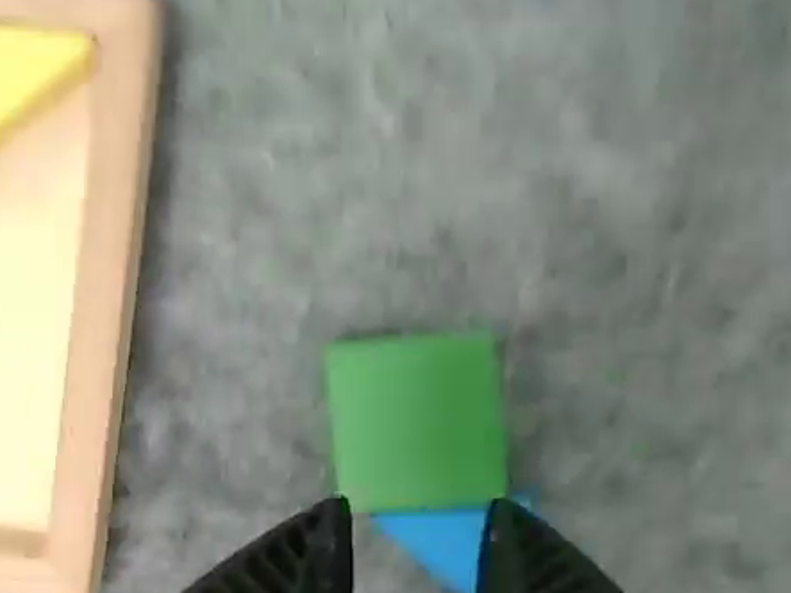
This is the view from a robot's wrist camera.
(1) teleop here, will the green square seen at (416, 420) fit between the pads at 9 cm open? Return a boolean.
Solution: True
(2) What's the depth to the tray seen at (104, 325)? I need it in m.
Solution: 0.163 m
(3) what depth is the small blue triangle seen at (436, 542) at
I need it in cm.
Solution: 17.1 cm
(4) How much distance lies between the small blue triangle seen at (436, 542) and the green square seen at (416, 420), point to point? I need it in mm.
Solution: 26 mm
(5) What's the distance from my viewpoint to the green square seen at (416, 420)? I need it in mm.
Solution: 168 mm
